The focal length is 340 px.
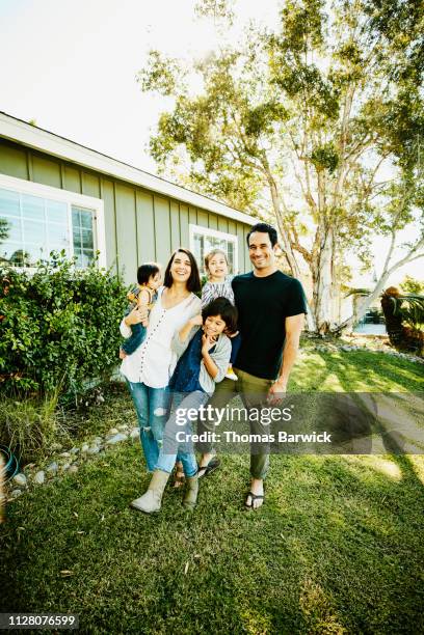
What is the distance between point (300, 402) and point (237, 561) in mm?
3264

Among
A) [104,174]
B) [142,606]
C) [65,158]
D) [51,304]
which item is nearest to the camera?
[142,606]

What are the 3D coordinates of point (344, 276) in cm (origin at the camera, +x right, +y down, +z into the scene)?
(811, -251, 2059)

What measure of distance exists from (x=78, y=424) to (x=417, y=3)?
540 inches

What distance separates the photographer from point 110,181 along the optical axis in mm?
5754

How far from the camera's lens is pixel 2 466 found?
9.84 feet

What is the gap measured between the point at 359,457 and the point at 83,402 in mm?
3606

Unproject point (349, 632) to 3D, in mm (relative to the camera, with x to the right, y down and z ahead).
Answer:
(724, 1659, 1770)

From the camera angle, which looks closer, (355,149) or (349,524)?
(349,524)

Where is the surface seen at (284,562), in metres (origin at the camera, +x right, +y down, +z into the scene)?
(0.47, 1.59, 2.18)

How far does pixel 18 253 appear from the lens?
4.62m

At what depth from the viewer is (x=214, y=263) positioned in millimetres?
3459

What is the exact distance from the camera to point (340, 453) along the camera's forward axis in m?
3.62

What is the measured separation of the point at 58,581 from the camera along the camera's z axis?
2002 mm

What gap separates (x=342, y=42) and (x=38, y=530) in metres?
14.0

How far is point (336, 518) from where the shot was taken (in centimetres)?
259

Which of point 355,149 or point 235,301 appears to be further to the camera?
point 355,149

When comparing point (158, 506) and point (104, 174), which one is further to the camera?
point (104, 174)

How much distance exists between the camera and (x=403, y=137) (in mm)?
10664

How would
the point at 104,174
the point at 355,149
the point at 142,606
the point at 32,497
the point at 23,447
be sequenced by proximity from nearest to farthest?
the point at 142,606, the point at 32,497, the point at 23,447, the point at 104,174, the point at 355,149

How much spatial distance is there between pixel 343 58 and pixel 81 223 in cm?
1009

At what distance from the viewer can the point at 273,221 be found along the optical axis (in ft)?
51.4

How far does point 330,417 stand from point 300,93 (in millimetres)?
10152
